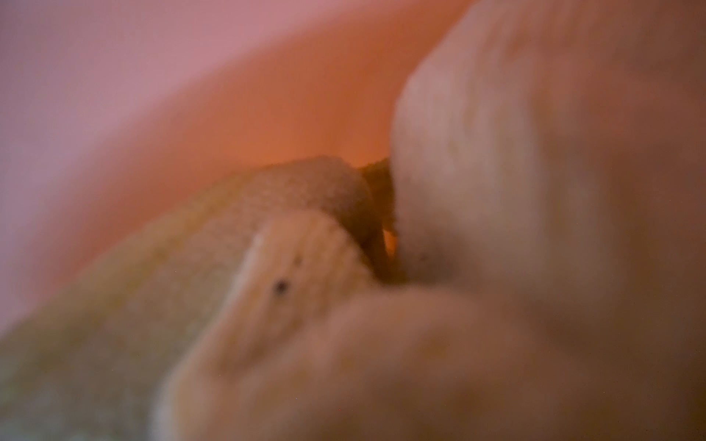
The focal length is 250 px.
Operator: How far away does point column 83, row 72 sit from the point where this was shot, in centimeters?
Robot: 18.8 centimeters
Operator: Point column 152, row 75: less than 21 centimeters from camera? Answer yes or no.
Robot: yes
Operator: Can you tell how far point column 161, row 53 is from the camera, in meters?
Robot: 0.136 meters
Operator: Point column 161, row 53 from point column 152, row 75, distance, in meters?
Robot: 0.019 meters
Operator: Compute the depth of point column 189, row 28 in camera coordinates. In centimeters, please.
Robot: 11.9 centimeters
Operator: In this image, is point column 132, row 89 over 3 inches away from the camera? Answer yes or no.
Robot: yes
